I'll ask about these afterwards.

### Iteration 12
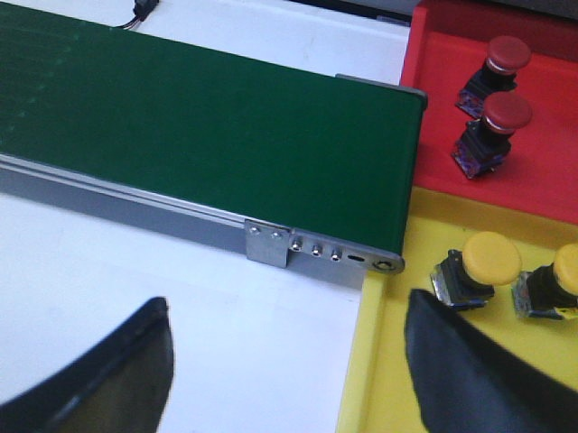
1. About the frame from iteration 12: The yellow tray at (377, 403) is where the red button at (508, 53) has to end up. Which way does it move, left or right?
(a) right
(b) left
(b) left

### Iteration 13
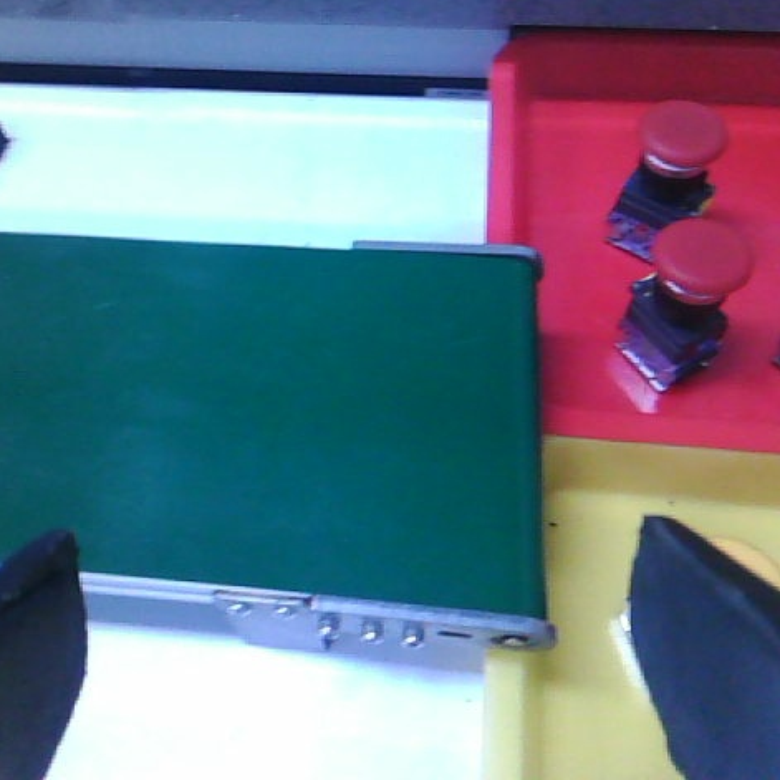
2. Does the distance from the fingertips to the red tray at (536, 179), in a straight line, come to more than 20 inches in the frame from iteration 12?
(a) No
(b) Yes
(a) No
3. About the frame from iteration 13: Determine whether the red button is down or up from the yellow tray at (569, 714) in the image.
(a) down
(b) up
(b) up

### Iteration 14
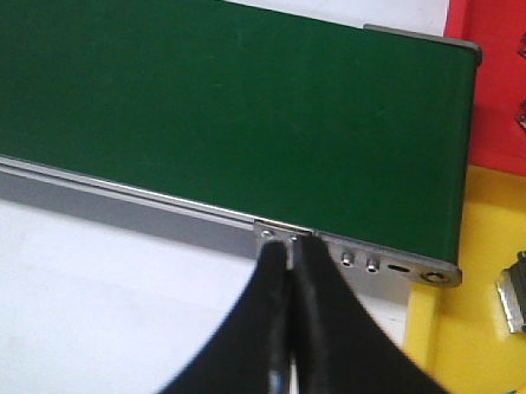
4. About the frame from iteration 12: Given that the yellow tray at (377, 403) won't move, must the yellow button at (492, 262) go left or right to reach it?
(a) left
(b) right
(a) left
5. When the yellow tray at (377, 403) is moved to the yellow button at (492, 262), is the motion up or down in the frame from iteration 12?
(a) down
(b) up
(b) up
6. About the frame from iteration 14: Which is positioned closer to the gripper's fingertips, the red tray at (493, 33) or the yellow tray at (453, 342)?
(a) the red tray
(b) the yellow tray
(b) the yellow tray
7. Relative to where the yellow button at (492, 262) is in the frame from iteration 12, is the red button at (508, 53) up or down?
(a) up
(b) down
(a) up
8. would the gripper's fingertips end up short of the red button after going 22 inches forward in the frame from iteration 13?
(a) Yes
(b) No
(b) No
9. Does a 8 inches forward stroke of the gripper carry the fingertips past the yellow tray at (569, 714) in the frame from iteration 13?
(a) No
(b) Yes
(b) Yes
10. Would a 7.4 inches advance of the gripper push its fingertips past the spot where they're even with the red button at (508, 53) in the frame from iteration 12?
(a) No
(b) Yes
(a) No
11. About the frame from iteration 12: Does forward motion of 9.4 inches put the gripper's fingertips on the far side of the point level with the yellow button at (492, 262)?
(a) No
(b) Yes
(b) Yes
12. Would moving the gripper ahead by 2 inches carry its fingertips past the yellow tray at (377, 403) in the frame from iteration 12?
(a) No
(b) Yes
(a) No
